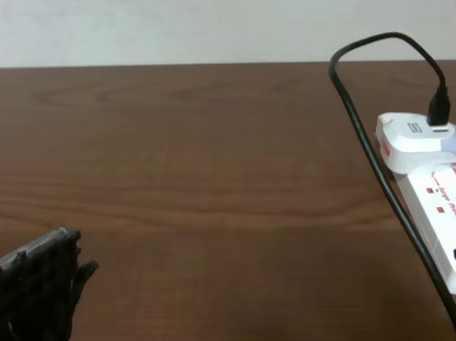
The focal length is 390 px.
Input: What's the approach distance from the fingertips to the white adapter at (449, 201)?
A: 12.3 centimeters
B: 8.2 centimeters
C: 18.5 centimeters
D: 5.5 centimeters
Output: C: 18.5 centimeters
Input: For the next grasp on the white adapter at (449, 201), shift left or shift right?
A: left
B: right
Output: B: right
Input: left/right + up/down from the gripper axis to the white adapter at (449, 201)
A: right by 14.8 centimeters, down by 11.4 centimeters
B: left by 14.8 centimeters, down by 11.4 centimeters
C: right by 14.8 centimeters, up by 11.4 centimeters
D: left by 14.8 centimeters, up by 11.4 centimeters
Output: A: right by 14.8 centimeters, down by 11.4 centimeters
